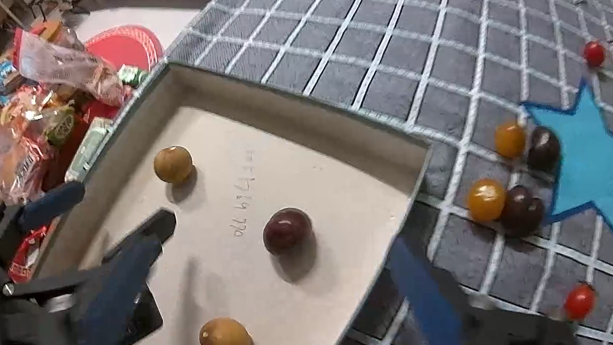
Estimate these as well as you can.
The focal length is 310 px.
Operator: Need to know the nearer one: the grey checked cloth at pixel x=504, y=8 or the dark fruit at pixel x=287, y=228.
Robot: the dark fruit
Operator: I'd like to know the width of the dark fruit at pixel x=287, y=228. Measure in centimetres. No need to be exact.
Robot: 3 centimetres
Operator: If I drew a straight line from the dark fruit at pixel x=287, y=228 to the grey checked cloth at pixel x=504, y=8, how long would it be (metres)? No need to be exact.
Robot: 0.27 metres
